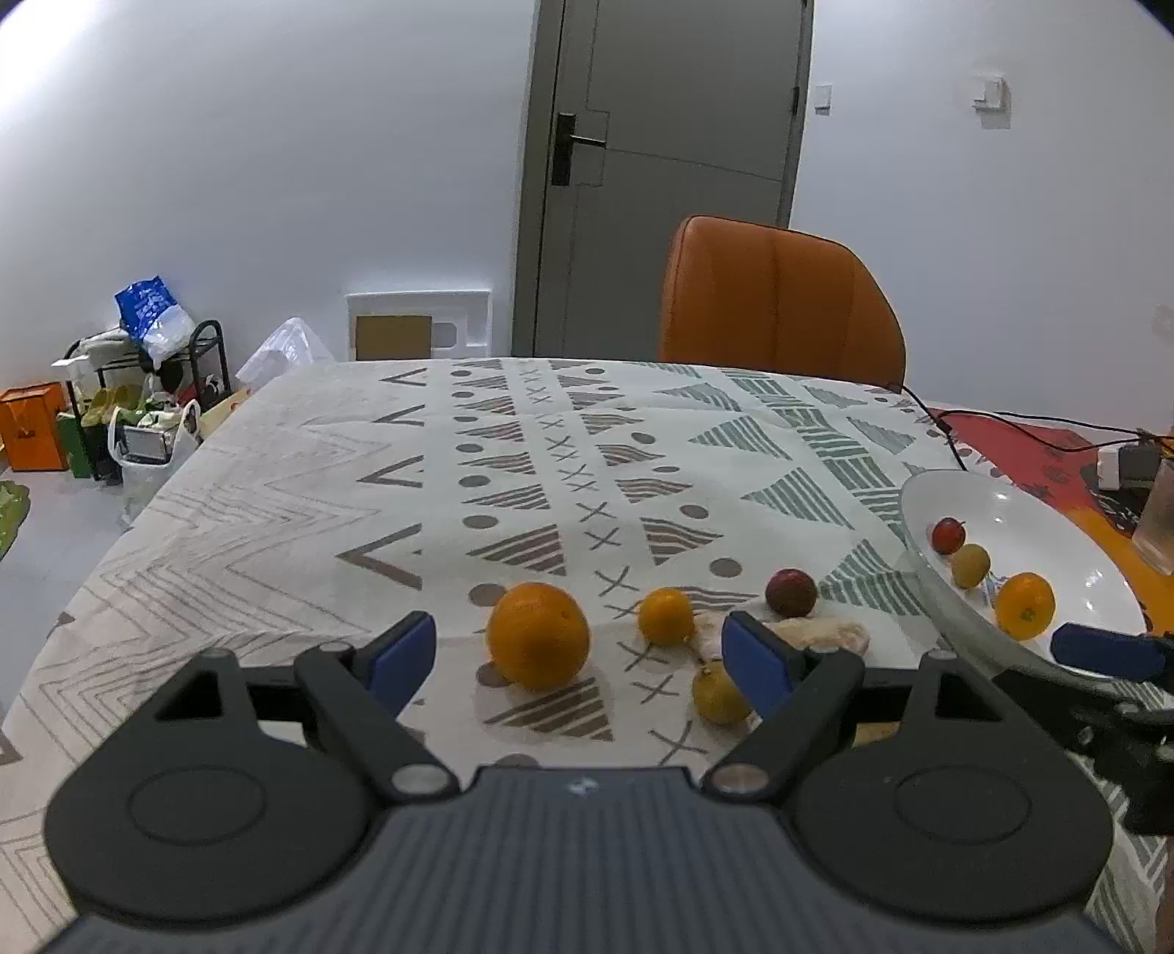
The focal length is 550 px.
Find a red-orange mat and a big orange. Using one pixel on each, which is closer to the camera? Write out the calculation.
Red-orange mat: pixel (1041, 454), depth: about 51.2 cm
Big orange: pixel (538, 635), depth: about 19.1 cm
Compare the depths: 19.1 < 51.2
Closer: big orange
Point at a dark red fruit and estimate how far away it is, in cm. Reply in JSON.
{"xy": [791, 591], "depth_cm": 24.4}
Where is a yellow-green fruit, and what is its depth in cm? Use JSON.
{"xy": [720, 694], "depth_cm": 18.9}
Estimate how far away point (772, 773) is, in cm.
6.0
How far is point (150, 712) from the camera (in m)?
0.062
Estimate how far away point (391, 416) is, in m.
0.394
